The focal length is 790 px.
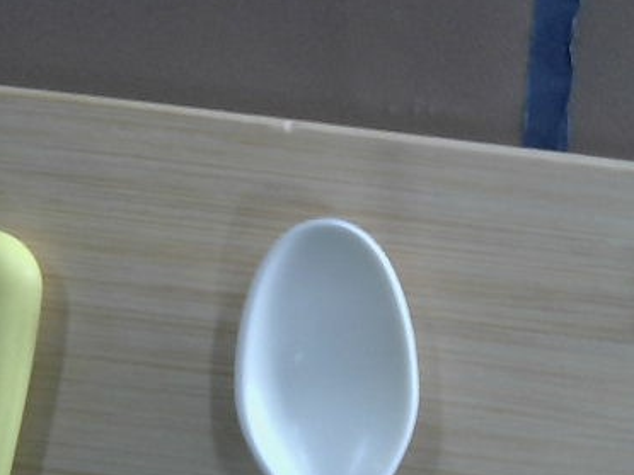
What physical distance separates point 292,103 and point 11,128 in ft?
0.19

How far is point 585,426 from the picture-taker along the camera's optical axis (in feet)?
0.53

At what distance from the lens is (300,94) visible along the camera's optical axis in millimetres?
165

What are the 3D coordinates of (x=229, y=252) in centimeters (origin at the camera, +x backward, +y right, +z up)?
(-15.8, -1.8, -0.3)

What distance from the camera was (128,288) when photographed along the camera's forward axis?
15.7 cm

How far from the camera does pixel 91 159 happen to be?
156mm

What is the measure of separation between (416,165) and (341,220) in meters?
0.02

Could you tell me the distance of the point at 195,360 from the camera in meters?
0.16

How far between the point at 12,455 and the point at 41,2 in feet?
0.30

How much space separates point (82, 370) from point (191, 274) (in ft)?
0.10

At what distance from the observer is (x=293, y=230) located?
0.502 ft

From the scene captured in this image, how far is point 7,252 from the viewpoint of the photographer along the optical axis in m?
0.15

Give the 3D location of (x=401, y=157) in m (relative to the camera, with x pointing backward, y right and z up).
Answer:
(-0.159, 0.017, 0.016)

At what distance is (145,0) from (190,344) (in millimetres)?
72

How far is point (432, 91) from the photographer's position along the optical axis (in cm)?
16.6

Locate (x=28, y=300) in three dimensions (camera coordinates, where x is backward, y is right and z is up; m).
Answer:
(-0.150, -0.056, -0.012)

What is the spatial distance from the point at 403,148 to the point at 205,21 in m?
0.05

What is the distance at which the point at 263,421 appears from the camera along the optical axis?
150 millimetres
